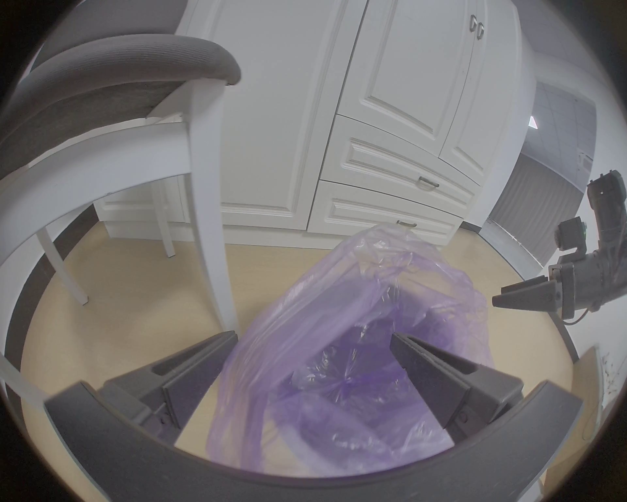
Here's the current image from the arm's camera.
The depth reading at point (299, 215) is 52.8 centimetres.
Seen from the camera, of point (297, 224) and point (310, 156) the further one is point (297, 224).
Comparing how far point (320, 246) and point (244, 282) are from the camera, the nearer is point (244, 282).
